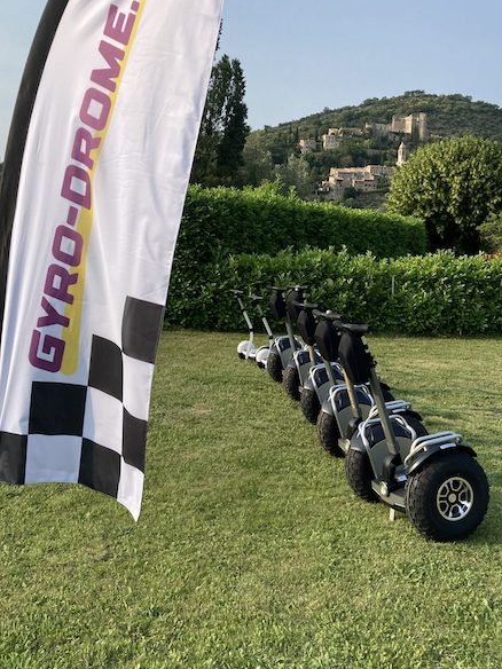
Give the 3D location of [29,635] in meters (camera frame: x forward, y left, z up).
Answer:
(2.76, 0.93, -1.26)

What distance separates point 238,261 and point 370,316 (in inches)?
103

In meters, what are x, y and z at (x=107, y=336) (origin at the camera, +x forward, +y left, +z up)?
(2.23, 0.51, 0.00)

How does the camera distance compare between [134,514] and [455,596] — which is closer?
[134,514]

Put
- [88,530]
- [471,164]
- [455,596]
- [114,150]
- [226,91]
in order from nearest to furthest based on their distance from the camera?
[114,150] < [455,596] < [88,530] < [471,164] < [226,91]

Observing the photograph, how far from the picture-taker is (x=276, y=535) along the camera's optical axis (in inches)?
145

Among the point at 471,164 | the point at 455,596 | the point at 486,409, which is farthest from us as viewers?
the point at 471,164

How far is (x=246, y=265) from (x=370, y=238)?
9006 millimetres

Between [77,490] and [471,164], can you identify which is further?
[471,164]

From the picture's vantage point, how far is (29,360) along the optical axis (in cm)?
225

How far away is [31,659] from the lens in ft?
8.54

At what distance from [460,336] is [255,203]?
463cm

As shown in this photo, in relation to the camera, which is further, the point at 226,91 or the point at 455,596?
the point at 226,91

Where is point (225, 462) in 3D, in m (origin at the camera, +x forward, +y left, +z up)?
(4.83, 0.19, -0.95)

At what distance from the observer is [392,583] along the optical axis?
3.20 m

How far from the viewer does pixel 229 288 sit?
10869mm

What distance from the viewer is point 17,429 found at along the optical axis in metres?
2.29

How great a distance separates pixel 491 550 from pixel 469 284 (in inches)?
348

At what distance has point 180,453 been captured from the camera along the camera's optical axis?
5.00 m

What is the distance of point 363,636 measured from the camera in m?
2.77

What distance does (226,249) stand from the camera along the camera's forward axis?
11326mm

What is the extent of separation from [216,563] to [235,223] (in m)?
8.95

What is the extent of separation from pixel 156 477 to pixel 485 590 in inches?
88.5
